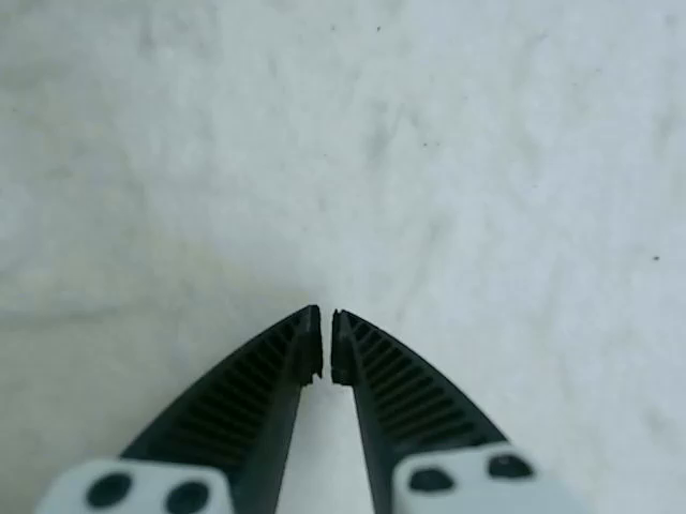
Checking: how far is point (363,214) from my camera right now? A rough figure will do. Tell me briefly. The estimated depth of point (363,214) from the camera is 16 centimetres.
Checking: how far is point (524,307) from my camera right now? A rough figure will do. Tell me briefly. The estimated depth of point (524,307) from the camera is 17 centimetres.
Checking: how far is point (86,426) from my camera right now? A rough figure will do. Tell me briefly. The estimated depth of point (86,426) from the camera is 14 centimetres.
Checking: how far is point (381,382) from my camera right now? A rough figure will do. Tell me briefly. The estimated depth of point (381,382) from the camera is 11 centimetres.
